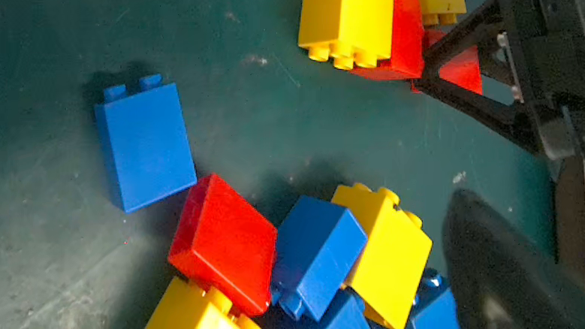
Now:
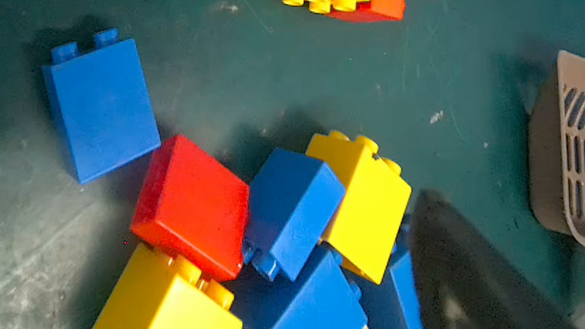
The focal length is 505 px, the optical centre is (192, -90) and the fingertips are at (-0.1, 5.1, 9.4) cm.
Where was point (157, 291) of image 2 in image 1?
[191, 319]
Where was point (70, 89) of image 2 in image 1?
[119, 127]
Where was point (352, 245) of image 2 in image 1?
[374, 293]
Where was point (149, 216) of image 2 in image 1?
[185, 248]
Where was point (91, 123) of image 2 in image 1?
[136, 158]
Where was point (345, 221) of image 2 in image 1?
[368, 268]
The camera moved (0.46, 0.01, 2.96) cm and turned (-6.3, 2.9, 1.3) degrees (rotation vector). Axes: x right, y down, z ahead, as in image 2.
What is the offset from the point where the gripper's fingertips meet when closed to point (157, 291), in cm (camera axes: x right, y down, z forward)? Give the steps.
Match in image 1: (191, 319)
Lens distortion: small
Corrected for the turn = (191, 319) rotated by (6.3, -2.9, -1.3) degrees = (174, 235)
Shift in y = 235 - 291 = -56 px
Pixels from centre = 235 - (-90) = 325 px
Depth = (focal length * move down - pixels from centre * move ahead) / shift = (505 * 0.01 - 325 * 2.96) / (-56) = (5.05 - 962) / (-56) = -956.95 / (-56) = 17.1 cm
Right of the camera ~ -1.2 cm
Down from the camera ~ 12.0 cm
From the fingertips = (right, down, depth) - fingertips = (-1.2, 12.0, 17.1) - (-0.1, 5.1, 9.4) = (-1.1, 6.9, 7.7) cm
Between the fingers? no
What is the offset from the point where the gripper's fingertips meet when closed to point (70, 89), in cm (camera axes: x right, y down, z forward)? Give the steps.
Match in image 1: (119, 127)
Lens distortion: small
Corrected for the turn = (119, 127) rotated by (6.3, -2.9, -1.3) degrees = (100, 67)
Shift in x = 100 - 70 = 30 px
Pixels from centre = 100 - 192 = -92 px
Depth = (focal length * move right - pixels from centre * move ahead) / shift = (505 * 0.46 - (-92) * 2.96) / 30 = (232.3 - (-272.32)) / 30 = 504.62 / 30 = 16.8 cm
Right of the camera ~ -4.0 cm
Down from the camera ~ 5.5 cm
From the fingertips = (right, down, depth) - fingertips = (-4.0, 5.5, 16.8) - (-0.1, 5.1, 9.4) = (-3.9, 0.4, 7.4) cm
Between the fingers? no
